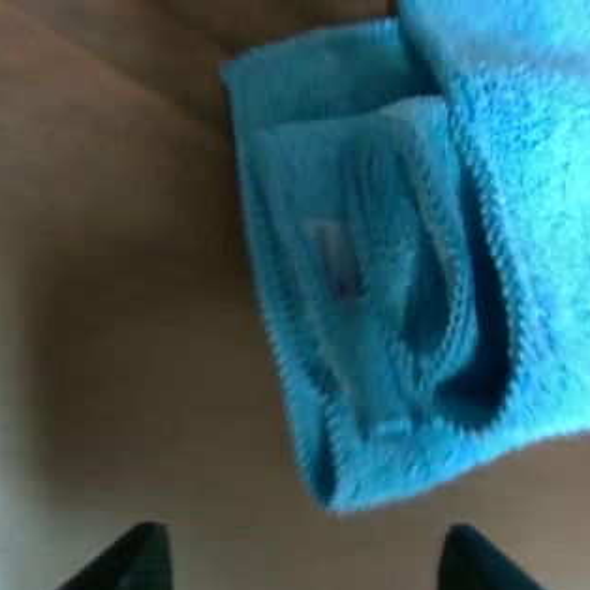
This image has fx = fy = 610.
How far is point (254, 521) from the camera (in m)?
0.158
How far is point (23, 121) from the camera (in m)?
0.132
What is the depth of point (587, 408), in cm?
13.9
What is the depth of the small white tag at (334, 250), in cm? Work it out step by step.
Actual size ≈ 1.9 cm
Opposite edges: (319, 218), (356, 298)
Size in the image = √((356 - 319)² + (298 - 218)²) = 88 px
Distance from the camera = focal length · actual size / size in the image = 610 · 1.9 / 88 = 13.2 cm
